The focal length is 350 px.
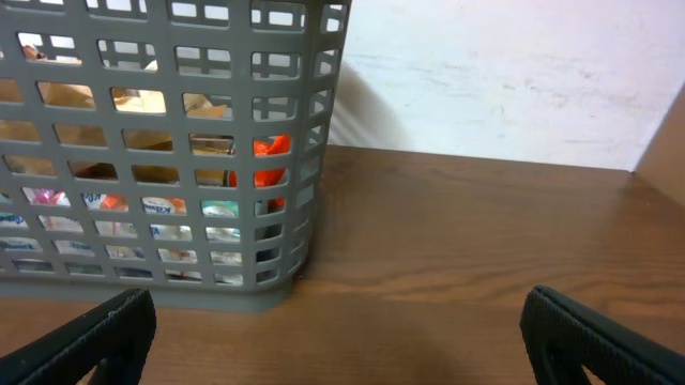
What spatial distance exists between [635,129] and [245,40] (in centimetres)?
70.7

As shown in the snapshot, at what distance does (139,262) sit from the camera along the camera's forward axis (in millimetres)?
246

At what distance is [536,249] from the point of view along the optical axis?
1.338ft

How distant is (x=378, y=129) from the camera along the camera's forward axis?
0.611 metres

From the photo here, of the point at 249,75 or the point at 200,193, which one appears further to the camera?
the point at 200,193

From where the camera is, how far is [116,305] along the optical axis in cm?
7.9

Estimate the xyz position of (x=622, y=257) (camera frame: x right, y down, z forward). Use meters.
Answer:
(0.337, 0.079, 0.410)

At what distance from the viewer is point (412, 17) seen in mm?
517

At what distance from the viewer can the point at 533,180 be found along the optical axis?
568mm

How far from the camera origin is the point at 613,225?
0.470 meters

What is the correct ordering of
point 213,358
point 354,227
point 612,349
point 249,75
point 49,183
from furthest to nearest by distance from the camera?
point 354,227, point 213,358, point 49,183, point 249,75, point 612,349

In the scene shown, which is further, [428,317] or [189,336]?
[428,317]

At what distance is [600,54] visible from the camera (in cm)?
53.5

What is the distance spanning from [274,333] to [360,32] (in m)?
0.444

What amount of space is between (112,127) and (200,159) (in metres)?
0.047

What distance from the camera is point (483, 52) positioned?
1.772 feet

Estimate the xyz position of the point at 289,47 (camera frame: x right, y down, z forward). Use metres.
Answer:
(-0.024, -0.068, 0.164)

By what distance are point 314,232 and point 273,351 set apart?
0.510 ft

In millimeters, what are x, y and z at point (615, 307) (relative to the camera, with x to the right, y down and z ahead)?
(272, 115, 338)

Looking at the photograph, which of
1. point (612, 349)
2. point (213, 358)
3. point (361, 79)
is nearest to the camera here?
point (612, 349)

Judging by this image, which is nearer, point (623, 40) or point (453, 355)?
point (453, 355)

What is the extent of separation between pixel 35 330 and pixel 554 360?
13.58 inches

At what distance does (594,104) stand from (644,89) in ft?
0.247
